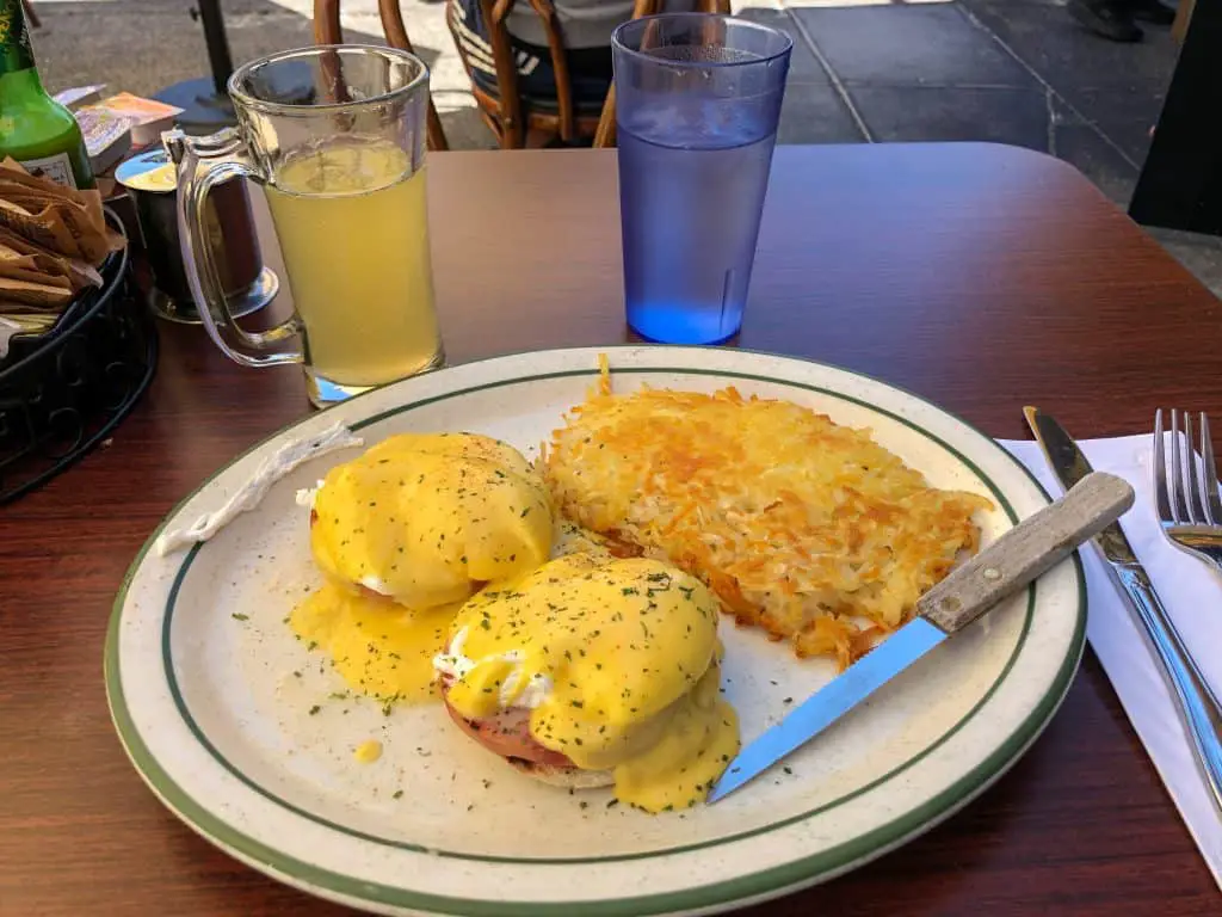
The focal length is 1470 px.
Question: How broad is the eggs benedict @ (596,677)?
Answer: around 3.7 in

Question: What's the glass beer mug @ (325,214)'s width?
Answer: around 3.8 in

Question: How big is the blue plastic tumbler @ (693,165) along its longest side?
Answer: around 5.5 in

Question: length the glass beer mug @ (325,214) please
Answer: around 5.5 in

